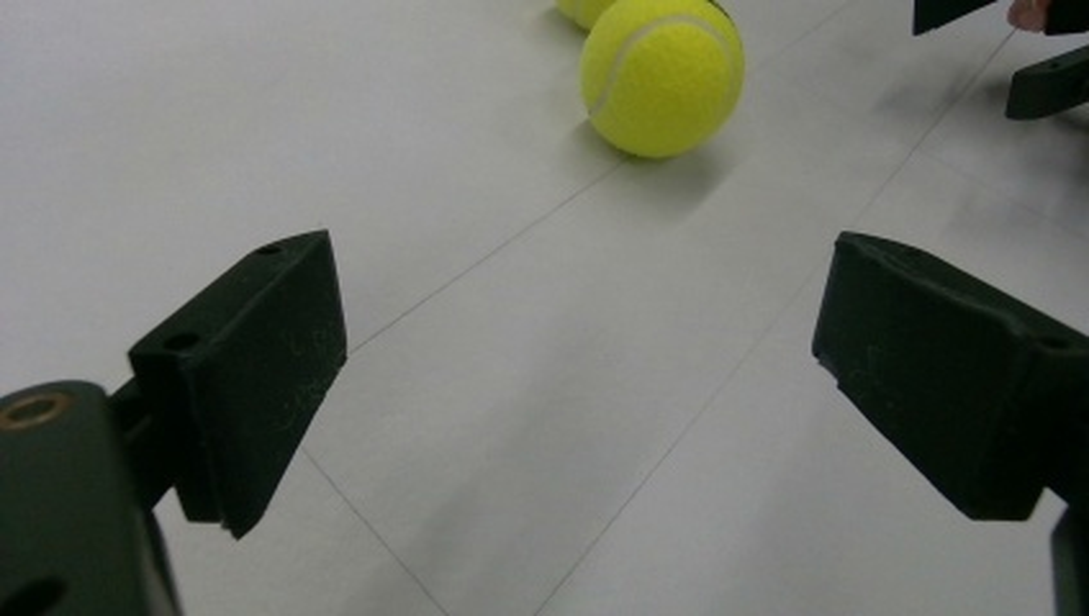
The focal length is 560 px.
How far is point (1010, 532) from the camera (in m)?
0.164
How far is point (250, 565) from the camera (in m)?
0.133
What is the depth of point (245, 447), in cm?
6.8
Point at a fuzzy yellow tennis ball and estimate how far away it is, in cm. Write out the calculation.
Position in the image: (663, 55)
Endpoints: (581, 79), (743, 79)
Apparent size = 743 - 581 = 162 px
Physical size ≈ 6.2 cm
Depth = focal length * physical size / apparent size = 560 * 6.2 / 162 = 21.4 cm
